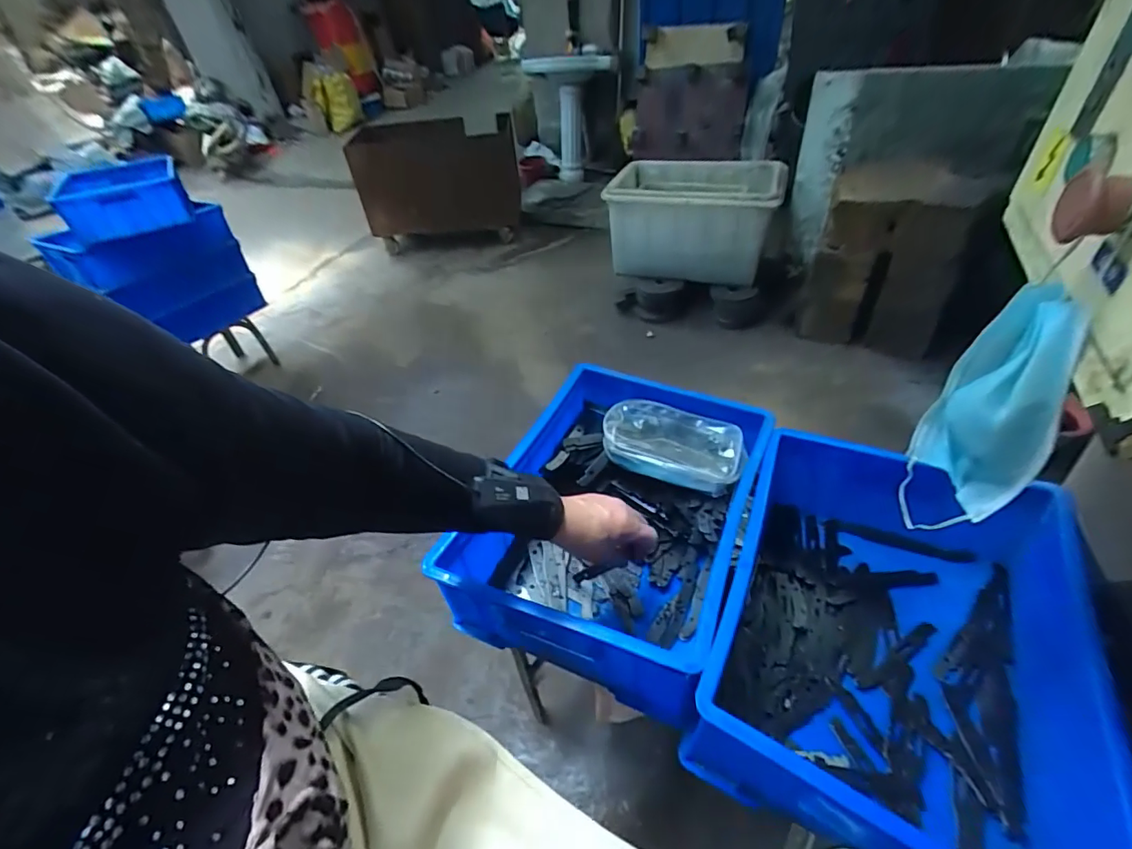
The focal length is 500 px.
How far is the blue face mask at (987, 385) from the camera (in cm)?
36.3
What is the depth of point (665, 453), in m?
0.686
